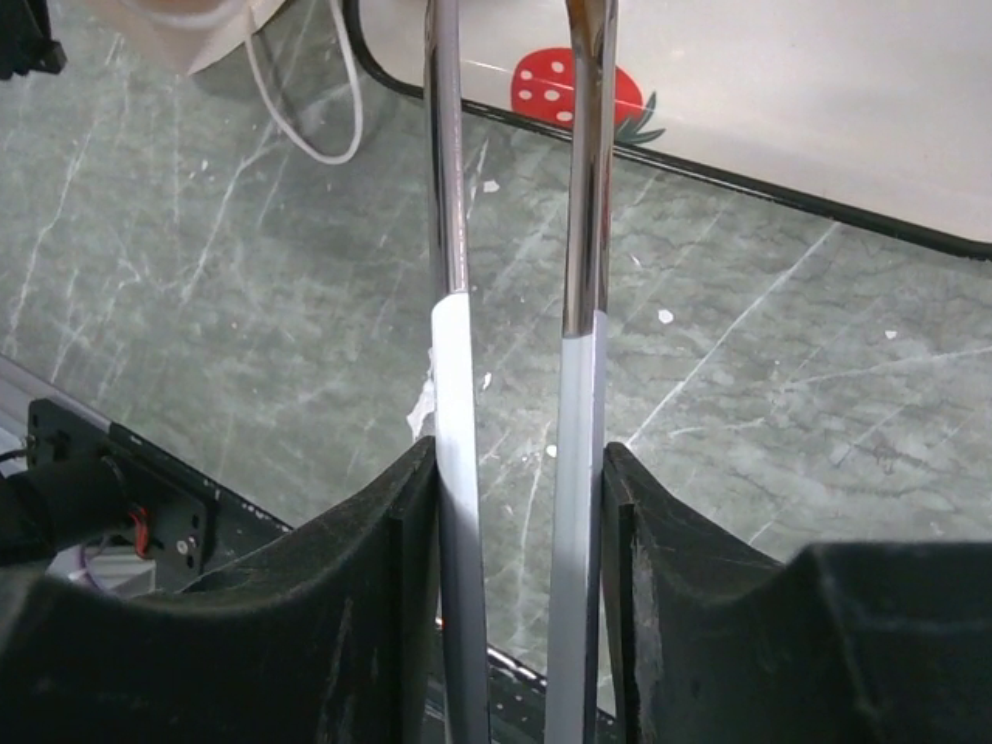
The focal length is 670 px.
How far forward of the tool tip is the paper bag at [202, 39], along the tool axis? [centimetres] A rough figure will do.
31cm
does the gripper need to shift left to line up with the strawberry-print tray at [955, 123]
no
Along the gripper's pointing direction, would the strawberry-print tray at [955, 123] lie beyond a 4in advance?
yes
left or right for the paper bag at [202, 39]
left
